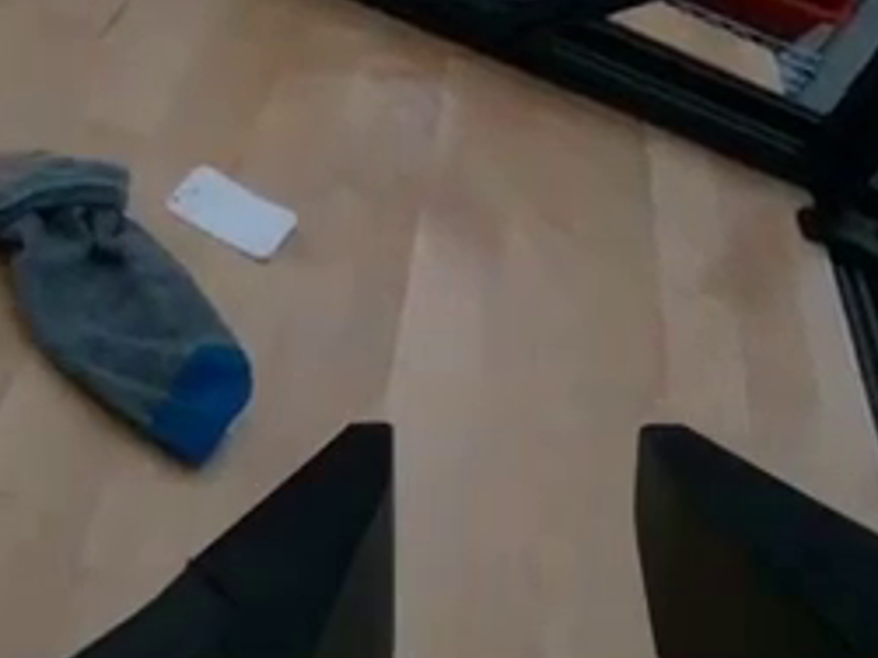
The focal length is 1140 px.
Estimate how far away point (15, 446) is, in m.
0.365
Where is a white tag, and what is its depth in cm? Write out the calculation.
Location: (211, 201)
Opposite edges: (183, 186), (281, 240)
Size in the image = √((281 - 183)² + (240 - 186)²) = 112 px
True size ≈ 4.8 cm
Depth = focal length · true size / size in the image = 1140 · 4.8 / 112 = 48.9 cm
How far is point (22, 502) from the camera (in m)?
0.353
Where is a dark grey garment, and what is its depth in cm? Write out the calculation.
Location: (124, 323)
Opposite edges: (37, 338), (158, 249)
Size in the image = √((158 - 37)² + (338 - 249)²) = 150 px
True size ≈ 5.7 cm
Depth = focal length · true size / size in the image = 1140 · 5.7 / 150 = 43.3 cm
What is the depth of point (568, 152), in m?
0.632
